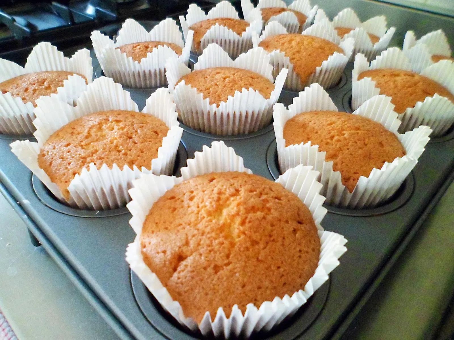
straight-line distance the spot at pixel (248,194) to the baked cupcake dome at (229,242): 2.2 centimetres.
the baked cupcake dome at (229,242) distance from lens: 17.4 centimetres.
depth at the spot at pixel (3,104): 22.5 centimetres.
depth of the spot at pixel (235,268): 16.9 centimetres.
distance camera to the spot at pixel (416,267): 20.9 centimetres.
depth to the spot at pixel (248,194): 18.6 centimetres.
